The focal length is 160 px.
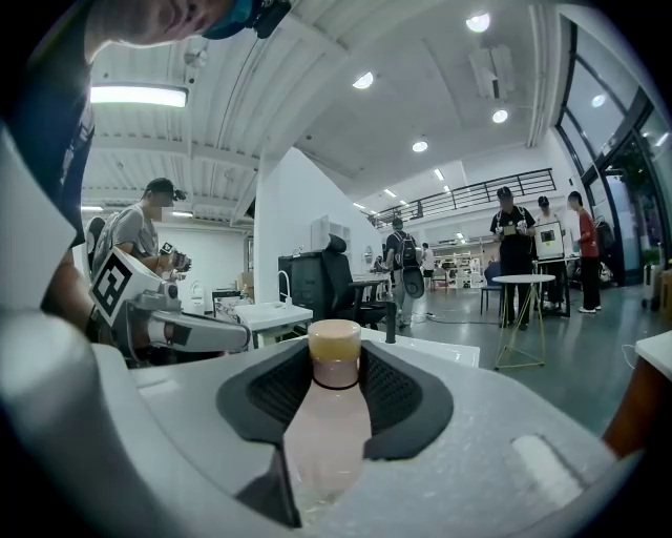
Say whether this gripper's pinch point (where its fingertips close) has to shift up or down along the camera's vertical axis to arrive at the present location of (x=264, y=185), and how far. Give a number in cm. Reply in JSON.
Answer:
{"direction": "up", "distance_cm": 99.1}

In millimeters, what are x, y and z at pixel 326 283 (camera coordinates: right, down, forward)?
(-108, 208, 1619)

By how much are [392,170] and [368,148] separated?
157.0 cm

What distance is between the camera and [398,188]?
6681mm

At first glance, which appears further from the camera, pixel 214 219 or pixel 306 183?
pixel 214 219

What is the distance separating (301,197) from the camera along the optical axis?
294.3 cm

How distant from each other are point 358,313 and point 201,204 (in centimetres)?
374.7

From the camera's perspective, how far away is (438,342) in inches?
54.89

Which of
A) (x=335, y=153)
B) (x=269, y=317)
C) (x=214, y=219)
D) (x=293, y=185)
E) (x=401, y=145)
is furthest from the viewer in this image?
(x=335, y=153)

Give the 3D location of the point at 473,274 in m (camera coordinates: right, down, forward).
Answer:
(4.586, 0.396, 4.349)

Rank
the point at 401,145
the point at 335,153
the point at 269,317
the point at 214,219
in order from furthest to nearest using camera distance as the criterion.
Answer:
the point at 335,153 > the point at 401,145 > the point at 214,219 > the point at 269,317

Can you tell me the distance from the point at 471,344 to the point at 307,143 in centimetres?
671.7

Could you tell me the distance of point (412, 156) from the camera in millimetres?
5126

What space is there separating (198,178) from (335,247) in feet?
9.160

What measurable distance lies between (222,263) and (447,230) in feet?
24.115

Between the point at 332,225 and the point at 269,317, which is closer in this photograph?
the point at 269,317

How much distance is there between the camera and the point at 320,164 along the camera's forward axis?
5777 mm

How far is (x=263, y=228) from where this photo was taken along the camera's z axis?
169.2 cm

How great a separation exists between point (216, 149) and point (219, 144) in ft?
0.329

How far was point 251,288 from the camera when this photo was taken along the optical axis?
179.2 centimetres

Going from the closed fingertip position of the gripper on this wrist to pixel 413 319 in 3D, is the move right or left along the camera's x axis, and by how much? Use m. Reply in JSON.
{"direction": "right", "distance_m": 1.170}

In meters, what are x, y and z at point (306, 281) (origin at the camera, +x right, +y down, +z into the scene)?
(-0.329, 0.195, 1.687)

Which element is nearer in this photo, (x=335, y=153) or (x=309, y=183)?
(x=309, y=183)

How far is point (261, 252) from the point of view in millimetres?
1667

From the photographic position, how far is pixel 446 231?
193.77 inches

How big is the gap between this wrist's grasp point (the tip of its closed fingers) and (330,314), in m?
1.557

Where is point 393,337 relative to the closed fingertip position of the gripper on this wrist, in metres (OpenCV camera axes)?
(0.244, 0.260, 0.498)
